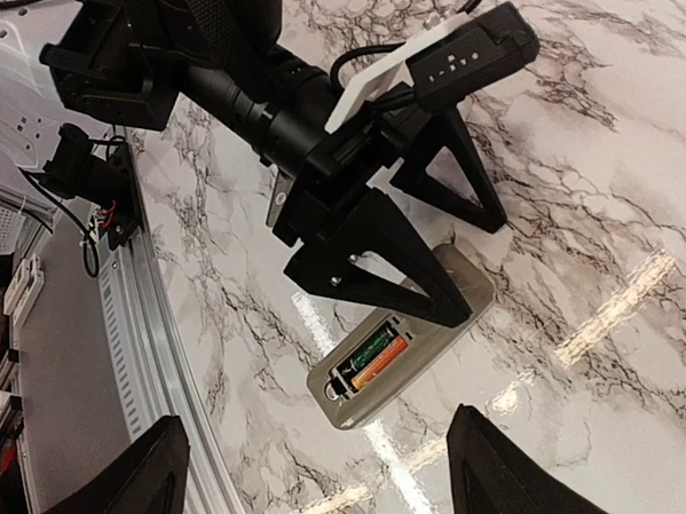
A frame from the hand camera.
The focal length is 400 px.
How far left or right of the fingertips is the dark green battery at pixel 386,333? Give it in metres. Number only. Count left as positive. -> -0.043
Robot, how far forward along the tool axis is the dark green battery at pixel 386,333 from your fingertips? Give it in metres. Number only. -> 0.118
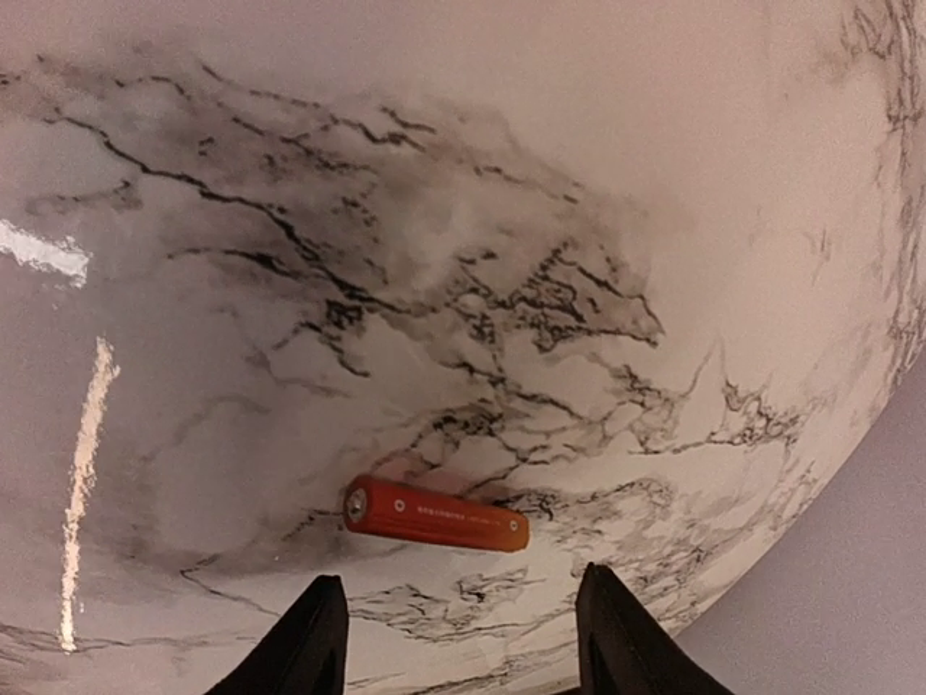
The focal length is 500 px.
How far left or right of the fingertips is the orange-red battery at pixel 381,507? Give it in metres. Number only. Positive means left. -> +0.015
